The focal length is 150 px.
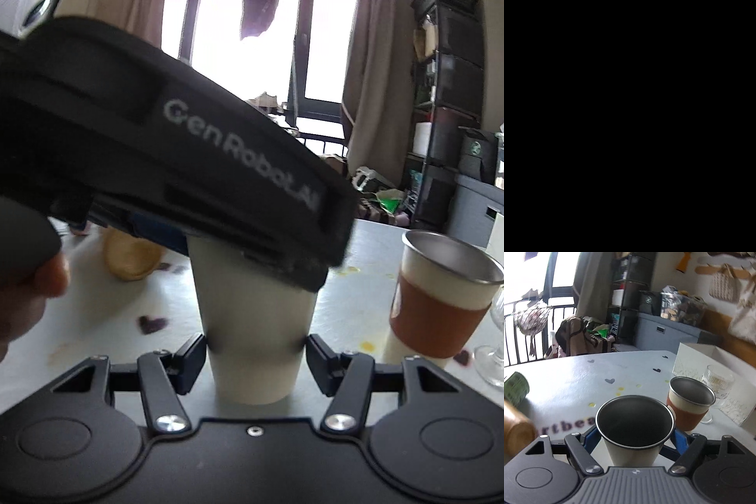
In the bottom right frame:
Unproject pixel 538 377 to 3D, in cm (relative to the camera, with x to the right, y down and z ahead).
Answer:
(-27.0, -0.8, 36.6)

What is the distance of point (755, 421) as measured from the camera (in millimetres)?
313

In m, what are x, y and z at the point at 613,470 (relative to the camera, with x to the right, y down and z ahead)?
(-0.008, 0.042, 0.057)

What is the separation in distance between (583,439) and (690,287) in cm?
153.8

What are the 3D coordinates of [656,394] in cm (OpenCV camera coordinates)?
(6.9, 4.2, 37.2)

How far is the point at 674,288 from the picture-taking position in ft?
3.086

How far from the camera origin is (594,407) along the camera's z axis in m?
0.295

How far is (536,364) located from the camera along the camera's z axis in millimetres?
433

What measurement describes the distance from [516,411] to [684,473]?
24.2cm

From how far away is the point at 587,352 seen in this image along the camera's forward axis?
0.940 meters

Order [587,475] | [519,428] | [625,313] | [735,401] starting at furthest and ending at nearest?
[625,313], [735,401], [519,428], [587,475]

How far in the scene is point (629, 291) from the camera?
1170 millimetres

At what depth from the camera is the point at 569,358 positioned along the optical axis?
0.504 meters

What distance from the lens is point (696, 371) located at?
40.5 cm

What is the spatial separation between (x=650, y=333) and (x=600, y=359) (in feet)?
2.539

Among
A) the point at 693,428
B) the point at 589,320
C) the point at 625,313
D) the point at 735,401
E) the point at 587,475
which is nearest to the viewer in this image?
the point at 587,475

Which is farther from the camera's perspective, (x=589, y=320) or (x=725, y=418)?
(x=589, y=320)

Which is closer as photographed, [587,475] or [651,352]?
[587,475]

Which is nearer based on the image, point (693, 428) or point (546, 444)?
point (546, 444)

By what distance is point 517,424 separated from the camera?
149mm

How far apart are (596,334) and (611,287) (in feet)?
2.430

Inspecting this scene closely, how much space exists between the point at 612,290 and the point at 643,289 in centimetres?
40.6
